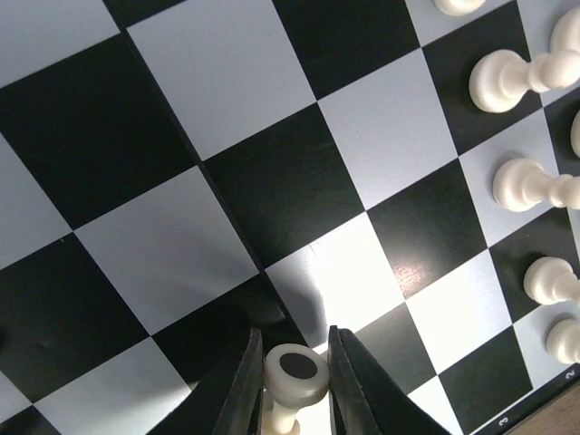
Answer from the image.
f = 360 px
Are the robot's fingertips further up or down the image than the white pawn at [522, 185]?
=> down
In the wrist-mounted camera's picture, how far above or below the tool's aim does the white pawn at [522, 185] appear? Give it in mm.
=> 39 mm up
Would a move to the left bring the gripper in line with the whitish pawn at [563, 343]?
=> no
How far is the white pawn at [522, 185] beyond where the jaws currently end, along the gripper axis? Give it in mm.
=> approx. 23 mm
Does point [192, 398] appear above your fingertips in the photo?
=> no
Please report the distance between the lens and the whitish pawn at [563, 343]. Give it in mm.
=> approx. 121 mm
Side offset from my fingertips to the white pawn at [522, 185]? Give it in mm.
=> 64 mm right
